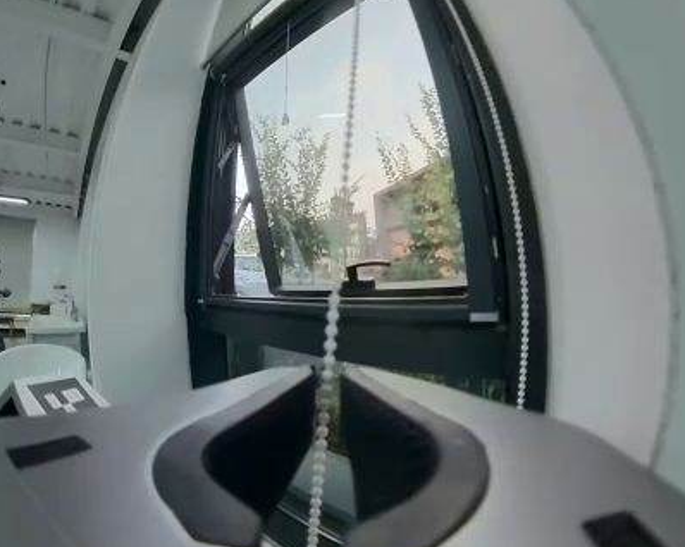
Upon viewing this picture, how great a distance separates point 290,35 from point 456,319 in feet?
2.639

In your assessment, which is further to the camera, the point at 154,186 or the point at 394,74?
the point at 154,186

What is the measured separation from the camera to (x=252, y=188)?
79.3 centimetres

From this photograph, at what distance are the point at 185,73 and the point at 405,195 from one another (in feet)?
2.667

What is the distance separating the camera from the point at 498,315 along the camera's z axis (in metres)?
0.272

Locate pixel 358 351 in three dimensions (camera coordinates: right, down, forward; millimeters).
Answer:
(25, 120, 394)

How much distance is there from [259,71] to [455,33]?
2.330ft

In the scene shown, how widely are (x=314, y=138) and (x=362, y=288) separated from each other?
16.27 inches

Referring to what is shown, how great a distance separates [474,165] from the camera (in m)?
0.279

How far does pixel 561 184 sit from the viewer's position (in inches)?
7.67

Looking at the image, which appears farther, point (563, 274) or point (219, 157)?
point (219, 157)

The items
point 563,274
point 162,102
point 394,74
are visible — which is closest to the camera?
point 563,274

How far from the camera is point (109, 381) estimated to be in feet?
1.585

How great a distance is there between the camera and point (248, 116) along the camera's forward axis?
2.480 feet

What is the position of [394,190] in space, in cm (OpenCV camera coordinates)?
(11.6, -18.0, 54.1)

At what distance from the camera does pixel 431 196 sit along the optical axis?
1.647 feet

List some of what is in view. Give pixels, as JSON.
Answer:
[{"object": "chain", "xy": [350, 140]}]

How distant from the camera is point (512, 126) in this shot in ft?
0.723
